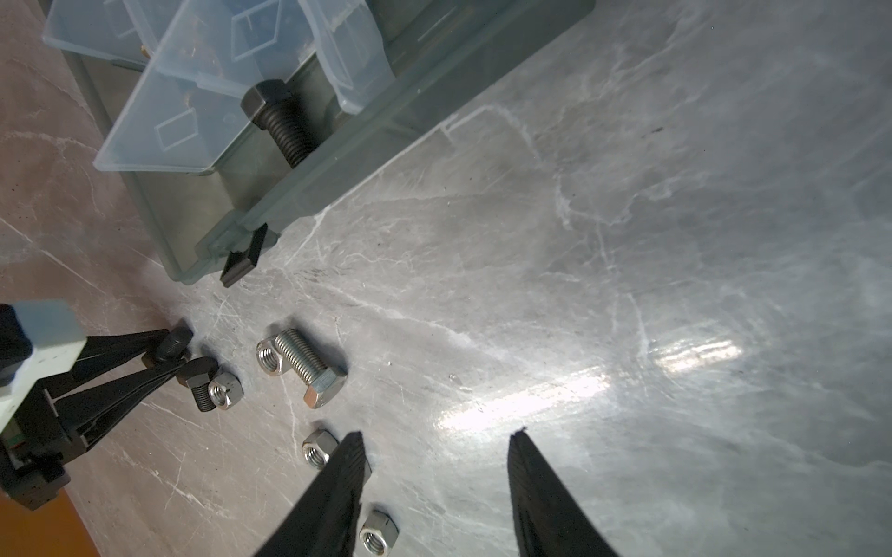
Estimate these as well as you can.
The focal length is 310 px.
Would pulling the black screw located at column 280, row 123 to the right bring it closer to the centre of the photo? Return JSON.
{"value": "yes"}
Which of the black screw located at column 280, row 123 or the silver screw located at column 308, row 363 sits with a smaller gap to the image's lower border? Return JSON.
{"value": "the silver screw"}
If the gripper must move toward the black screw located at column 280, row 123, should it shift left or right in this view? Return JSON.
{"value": "left"}
